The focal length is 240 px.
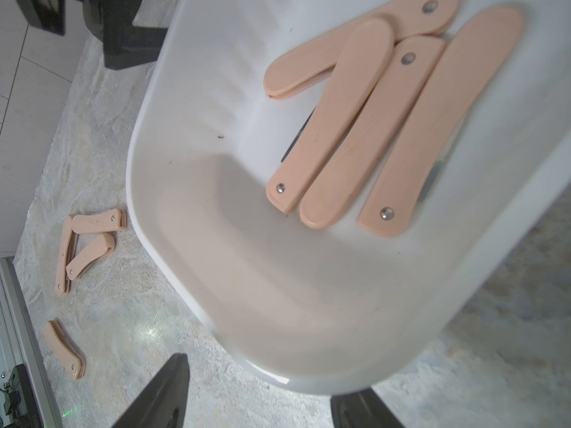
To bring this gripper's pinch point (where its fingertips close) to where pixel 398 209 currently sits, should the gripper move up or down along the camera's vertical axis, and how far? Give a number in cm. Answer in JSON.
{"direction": "up", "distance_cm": 5.6}

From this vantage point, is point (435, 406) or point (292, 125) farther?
point (292, 125)

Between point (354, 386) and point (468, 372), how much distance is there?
3.04 inches

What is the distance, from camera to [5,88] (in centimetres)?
31.8

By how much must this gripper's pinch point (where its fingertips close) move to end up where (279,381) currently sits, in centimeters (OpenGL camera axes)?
(0.9, -0.4, 0.4)

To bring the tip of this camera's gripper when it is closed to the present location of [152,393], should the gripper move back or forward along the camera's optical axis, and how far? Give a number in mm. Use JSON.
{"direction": "back", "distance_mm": 28}

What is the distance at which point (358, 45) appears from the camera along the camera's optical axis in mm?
144

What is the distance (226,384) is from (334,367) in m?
0.129

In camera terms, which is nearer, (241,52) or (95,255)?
(241,52)

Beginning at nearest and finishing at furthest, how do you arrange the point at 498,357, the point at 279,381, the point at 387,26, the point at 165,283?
the point at 279,381, the point at 498,357, the point at 387,26, the point at 165,283

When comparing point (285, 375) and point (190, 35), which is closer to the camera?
point (285, 375)

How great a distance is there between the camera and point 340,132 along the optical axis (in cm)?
14.6

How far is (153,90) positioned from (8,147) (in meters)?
0.443

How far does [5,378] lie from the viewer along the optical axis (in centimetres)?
33.7

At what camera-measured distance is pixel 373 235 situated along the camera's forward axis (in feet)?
0.457

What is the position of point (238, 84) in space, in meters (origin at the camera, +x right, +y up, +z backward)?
(-0.034, 0.085, -0.170)

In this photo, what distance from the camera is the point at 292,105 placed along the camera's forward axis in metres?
0.168

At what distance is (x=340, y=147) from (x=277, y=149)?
44 mm

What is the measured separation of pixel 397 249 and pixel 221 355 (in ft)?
0.474

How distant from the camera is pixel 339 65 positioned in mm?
148

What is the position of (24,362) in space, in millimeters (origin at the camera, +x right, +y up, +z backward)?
(-422, -223, -328)

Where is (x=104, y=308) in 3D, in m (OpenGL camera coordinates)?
(-0.207, -0.101, -0.247)

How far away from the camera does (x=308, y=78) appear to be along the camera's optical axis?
0.529 feet

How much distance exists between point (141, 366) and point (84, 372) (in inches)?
4.65

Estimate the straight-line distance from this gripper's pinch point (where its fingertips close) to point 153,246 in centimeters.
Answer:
8.0

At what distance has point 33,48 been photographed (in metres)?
0.318

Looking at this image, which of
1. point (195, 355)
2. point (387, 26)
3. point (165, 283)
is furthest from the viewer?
point (165, 283)
